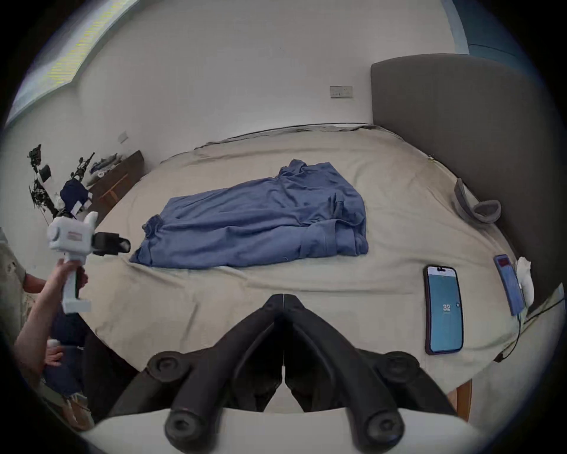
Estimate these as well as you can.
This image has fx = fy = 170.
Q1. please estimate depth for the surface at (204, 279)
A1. 30.6 cm

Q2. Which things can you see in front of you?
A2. I can see a blue garment, a bed with a headboard, a phone, a wall socket, and a person's hand holding a white device.

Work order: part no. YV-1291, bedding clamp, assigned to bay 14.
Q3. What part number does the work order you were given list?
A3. The work order lists part number YV-1291.

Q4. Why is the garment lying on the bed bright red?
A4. It isn't red; the garment on the bed is blue.

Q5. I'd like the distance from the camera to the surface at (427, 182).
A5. 41.2 cm

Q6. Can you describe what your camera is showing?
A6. I see a bed with a cream sheet and a dark grey headboard, with a blue garment spread on it, a phone near the right side, and a person at the left holding a white handheld device, while my black gripper is at the bottom.

